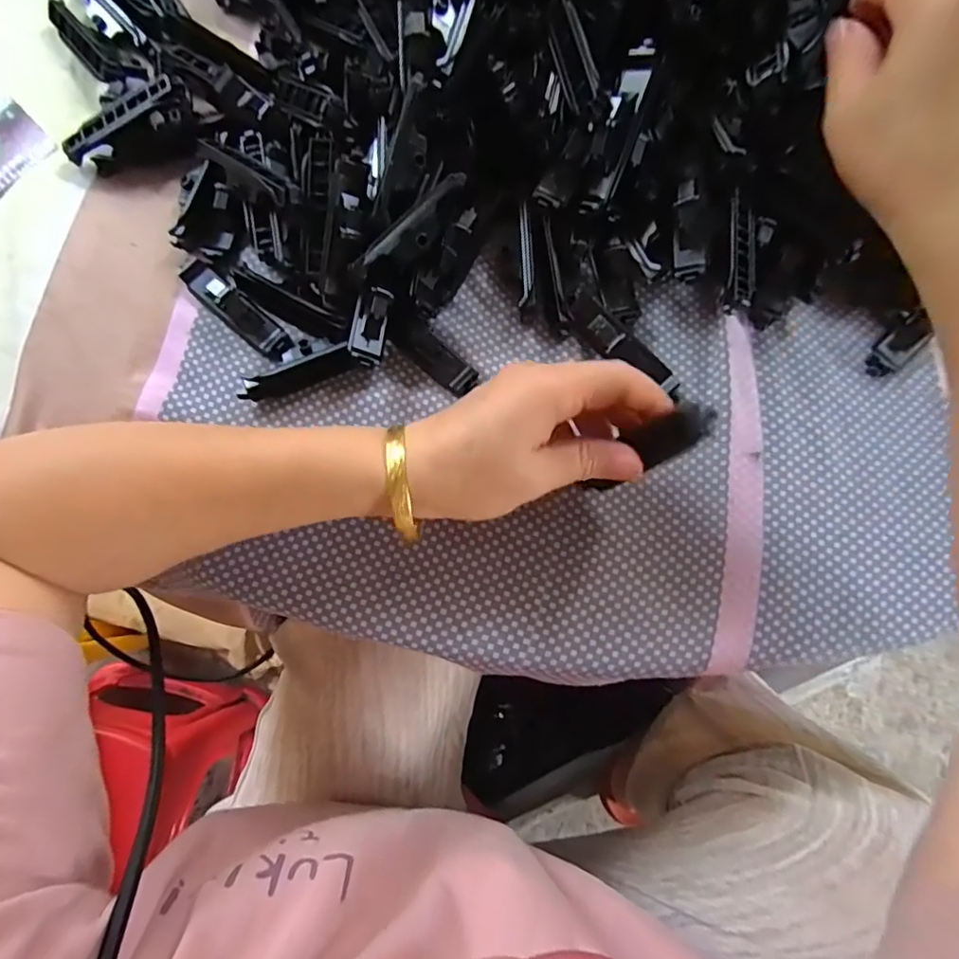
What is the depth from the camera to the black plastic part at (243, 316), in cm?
30.8
